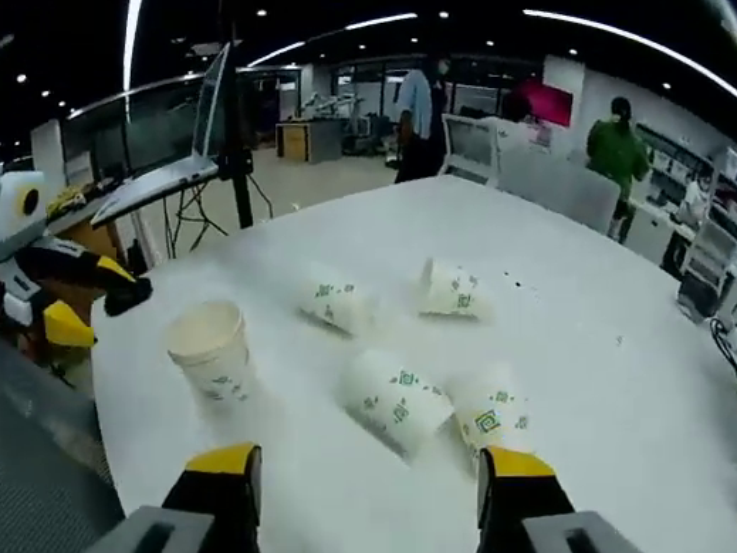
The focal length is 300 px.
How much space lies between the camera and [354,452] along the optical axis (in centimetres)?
22.3

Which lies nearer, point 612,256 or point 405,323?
point 405,323

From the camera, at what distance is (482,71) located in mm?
3901

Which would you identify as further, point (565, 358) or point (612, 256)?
point (612, 256)

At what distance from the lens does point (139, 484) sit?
0.161 metres

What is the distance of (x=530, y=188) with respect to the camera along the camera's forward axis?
894mm

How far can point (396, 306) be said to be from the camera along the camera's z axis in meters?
0.399

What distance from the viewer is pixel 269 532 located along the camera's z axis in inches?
6.07

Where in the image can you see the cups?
[395, 404]

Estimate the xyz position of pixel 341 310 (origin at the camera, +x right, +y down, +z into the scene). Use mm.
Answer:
(-30, 38, 328)

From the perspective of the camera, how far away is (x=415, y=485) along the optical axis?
197 mm

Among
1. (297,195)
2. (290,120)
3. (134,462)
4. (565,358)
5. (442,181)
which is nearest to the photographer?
(134,462)

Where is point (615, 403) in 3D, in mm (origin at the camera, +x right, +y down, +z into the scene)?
(308, 147, 250)

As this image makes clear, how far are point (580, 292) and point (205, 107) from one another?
82.8 cm

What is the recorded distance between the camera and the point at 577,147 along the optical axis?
128.85 inches

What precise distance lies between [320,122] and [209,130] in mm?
4402

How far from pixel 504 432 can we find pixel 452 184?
939 mm

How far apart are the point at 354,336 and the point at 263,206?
2756mm
